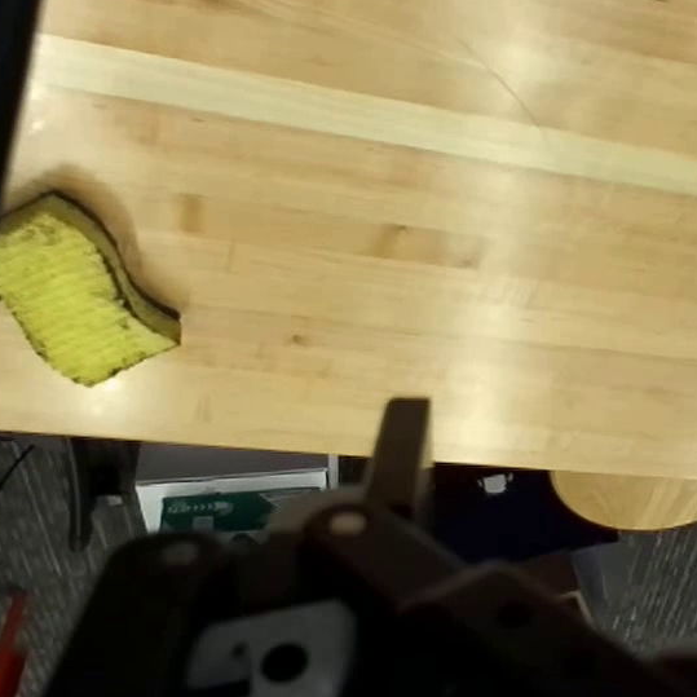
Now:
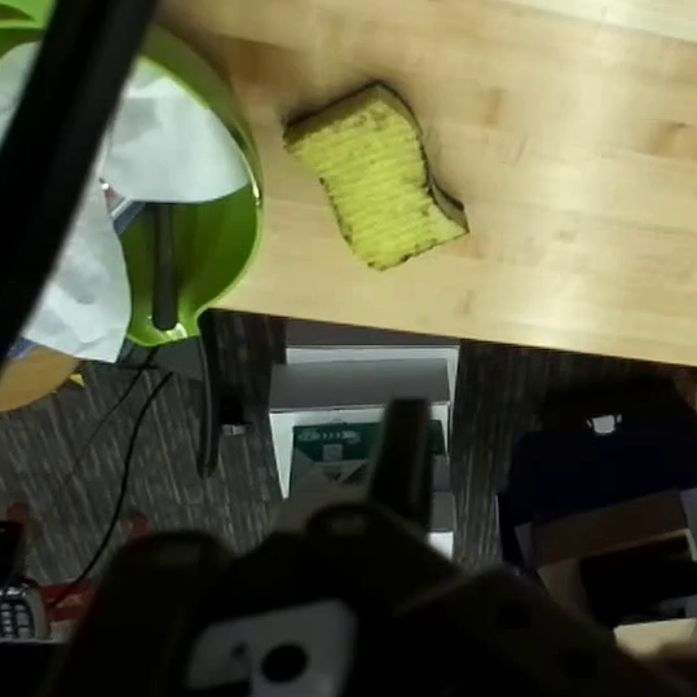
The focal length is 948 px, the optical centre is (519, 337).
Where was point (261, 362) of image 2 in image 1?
hidden
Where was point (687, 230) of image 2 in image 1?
[432, 331]
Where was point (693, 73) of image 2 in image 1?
[404, 175]
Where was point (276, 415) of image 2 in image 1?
[143, 488]
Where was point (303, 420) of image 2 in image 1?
[173, 492]
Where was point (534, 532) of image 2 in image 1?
hidden
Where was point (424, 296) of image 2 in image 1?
[157, 406]
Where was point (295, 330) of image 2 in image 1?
hidden
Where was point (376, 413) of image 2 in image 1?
[250, 482]
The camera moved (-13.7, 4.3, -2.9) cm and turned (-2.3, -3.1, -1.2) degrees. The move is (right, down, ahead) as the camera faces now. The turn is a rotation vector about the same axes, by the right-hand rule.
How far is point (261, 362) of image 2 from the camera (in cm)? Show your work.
Same point in image 1: hidden, so can't triangulate
Estimated depth ≈ 202.7 cm
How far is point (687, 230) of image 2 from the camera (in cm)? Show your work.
Same point in image 1: (432, 331)
Lens distortion: small
Without the rotation = (432, 331) rotated by (2.3, 3.1, 1.2) degrees = (484, 292)
Parallax in x = 484 - 687 = -203 px
Pixels from centre = 484 - 519 = -35 px
Depth = (focal length · move right - pixels from centre · move ahead) / parallax = (948 · (-13.7) - (-35) · (-2.9)) / (-203) = (-12987.6 - 101.5) / (-203) = -13089.1 / (-203) = 64.5 cm
